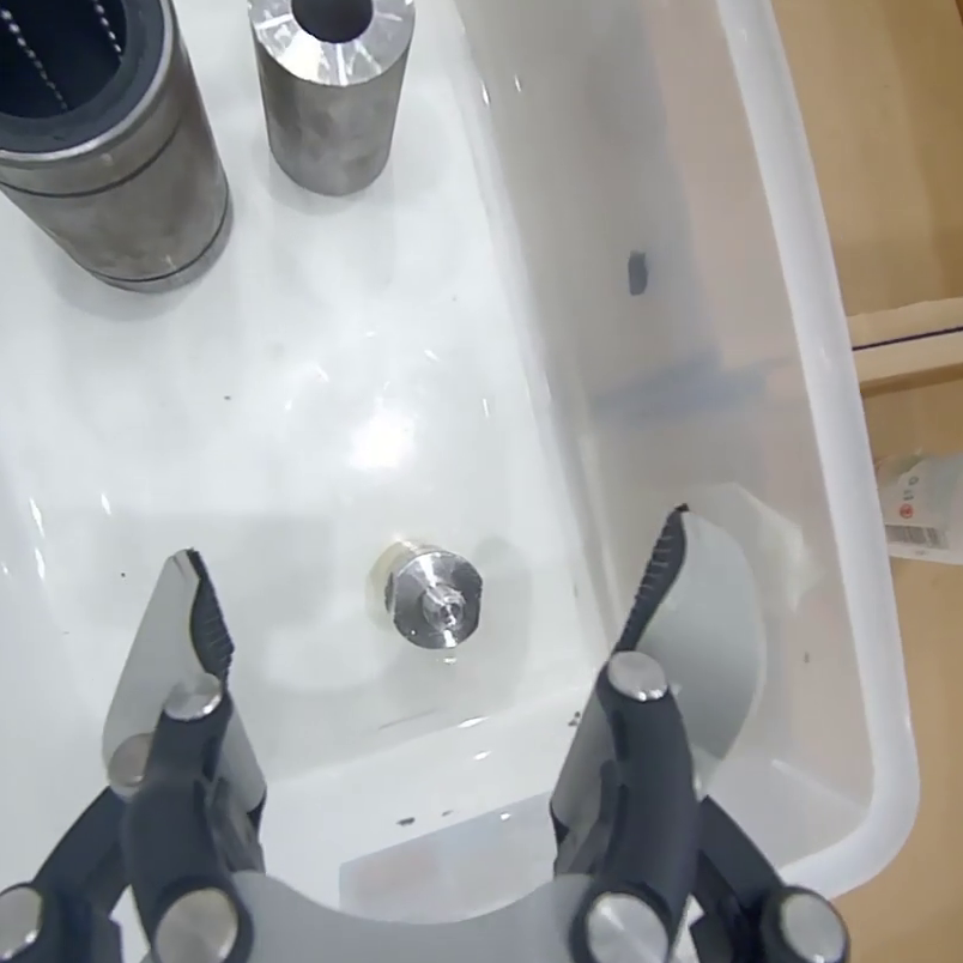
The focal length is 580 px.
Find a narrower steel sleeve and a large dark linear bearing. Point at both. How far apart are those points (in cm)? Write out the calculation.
Narrower steel sleeve: at (334, 74), depth ≈ 12.9 cm
Large dark linear bearing: at (72, 139), depth ≈ 10.4 cm
Offset across the image ≈ 5.5 cm
Depth offset = 12.9 − 10.4 = 2.5 cm
Straight-line distance = √(offset across the image² + depth offset²) = √(5.5² + 2.5²) = 6.0 cm
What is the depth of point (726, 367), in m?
0.118
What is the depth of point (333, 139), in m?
0.151
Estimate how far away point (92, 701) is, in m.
0.176
